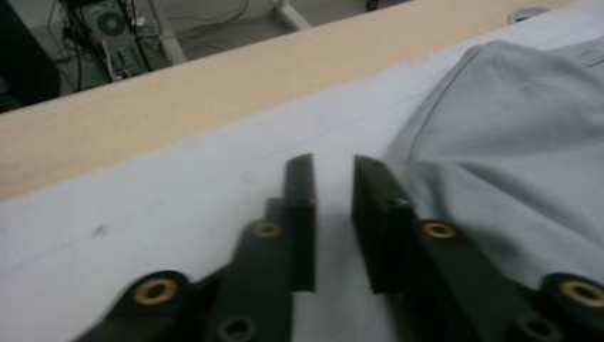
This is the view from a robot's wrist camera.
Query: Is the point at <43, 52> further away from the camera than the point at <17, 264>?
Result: yes
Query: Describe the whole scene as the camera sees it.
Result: A black two-fingered gripper reaches over a table with a light wood edge and a white covering. A piece of grey cloth lies on the right side. Beyond the table, a computer tower and some cables can be seen on the floor.
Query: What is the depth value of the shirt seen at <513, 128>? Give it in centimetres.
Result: The shirt seen at <513, 128> has a depth from the camera of 11.7 cm.
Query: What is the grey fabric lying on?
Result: a white surface on the table
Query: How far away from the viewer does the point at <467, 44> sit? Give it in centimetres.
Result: The range from the camera to the point at <467, 44> is 18.3 cm.
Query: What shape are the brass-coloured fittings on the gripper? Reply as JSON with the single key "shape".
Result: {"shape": "round"}
